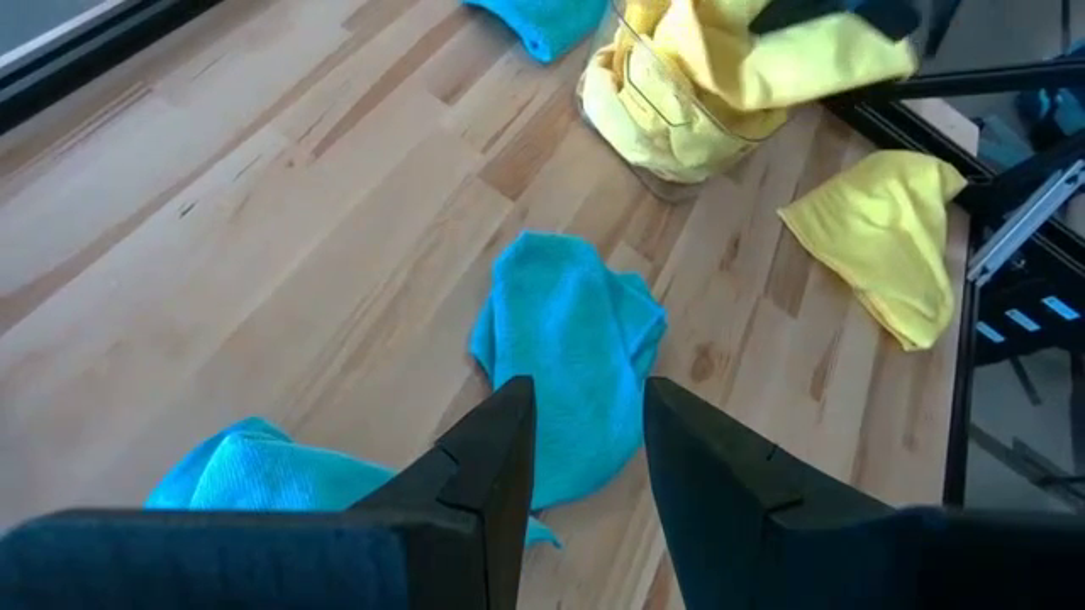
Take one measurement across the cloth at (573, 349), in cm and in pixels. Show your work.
Actual size ≈ 17.7 cm
Opposite edges: (528, 233), (620, 466)
Size in the image = √((620 - 528)² + (466 - 233)²) = 251 px
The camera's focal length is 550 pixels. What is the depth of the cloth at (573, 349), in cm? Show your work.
Distance from the camera = focal length · actual size / size in the image = 550 · 17.7 / 251 = 38.8 cm
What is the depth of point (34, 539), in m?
0.034
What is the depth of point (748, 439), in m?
0.078
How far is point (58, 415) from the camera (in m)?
0.290
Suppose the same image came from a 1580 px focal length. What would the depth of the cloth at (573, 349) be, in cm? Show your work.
Distance from the camera = focal length · actual size / size in the image = 1580 · 17.7 / 251 = 111.4 cm
